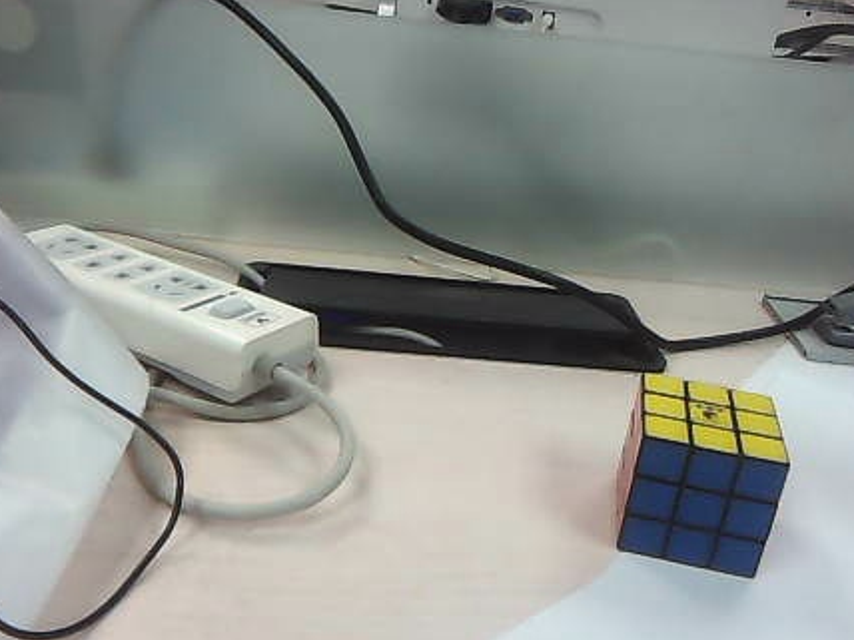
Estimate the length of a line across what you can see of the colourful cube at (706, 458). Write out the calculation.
Real size ≈ 7.7 cm
Opposite edges: (684, 563), (722, 387)
Apparent size = sqrt((722 - 684)^2 + (563 - 387)^2) = 180 px
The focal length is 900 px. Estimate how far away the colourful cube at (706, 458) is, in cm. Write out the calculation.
Distance = focal length * real size / apparent size = 900 * 7.7 / 180 = 38.5 cm
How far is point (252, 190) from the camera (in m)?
0.627
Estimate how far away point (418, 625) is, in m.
0.330
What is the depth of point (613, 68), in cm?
59.9
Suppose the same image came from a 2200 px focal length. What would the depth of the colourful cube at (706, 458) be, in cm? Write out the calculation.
Distance = focal length * real size / apparent size = 2200 * 7.7 / 180 = 94.1 cm
